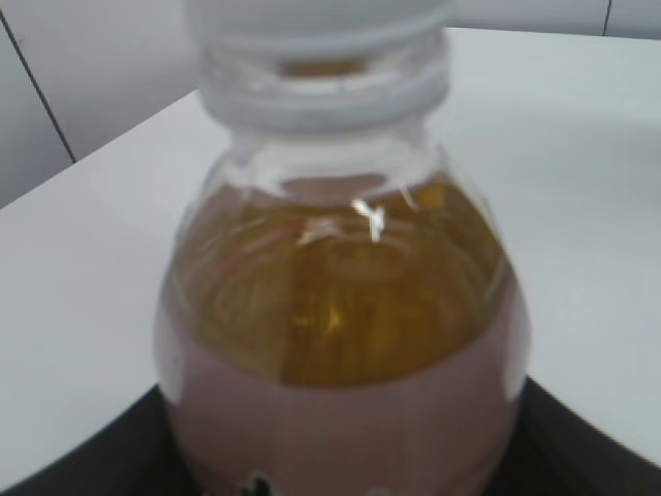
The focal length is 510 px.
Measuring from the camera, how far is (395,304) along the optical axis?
0.30m

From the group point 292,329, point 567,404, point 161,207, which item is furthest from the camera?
point 161,207

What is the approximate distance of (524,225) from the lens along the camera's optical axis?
0.34 m

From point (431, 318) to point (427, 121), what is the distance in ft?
0.77

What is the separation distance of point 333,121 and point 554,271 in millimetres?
244

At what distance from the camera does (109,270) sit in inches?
14.26

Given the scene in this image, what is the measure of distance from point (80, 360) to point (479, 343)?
229 mm

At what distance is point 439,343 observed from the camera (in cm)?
27.9

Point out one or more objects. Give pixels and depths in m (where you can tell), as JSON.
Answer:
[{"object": "bottle", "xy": [341, 342], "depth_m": 0.280}, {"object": "cap", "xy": [321, 21]}]

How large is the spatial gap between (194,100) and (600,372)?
48.6 cm

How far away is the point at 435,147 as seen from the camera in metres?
0.43

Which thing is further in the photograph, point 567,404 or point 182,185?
point 182,185

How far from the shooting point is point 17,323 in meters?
0.33

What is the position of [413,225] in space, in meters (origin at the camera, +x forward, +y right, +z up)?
(0.354, 0.058, 0.003)

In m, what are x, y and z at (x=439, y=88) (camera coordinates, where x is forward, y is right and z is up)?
(0.516, 0.110, 0.144)

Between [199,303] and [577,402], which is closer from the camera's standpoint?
[577,402]

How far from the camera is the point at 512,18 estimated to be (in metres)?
0.64

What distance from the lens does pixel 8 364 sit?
30.5cm
